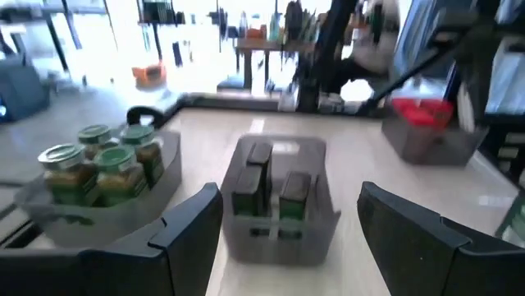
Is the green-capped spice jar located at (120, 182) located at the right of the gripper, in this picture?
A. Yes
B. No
B.
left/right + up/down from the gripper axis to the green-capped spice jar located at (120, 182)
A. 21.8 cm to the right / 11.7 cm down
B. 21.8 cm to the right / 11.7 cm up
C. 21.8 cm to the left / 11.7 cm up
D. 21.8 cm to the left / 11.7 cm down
D.
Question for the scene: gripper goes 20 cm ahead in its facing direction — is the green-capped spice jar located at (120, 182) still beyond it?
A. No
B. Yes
B.
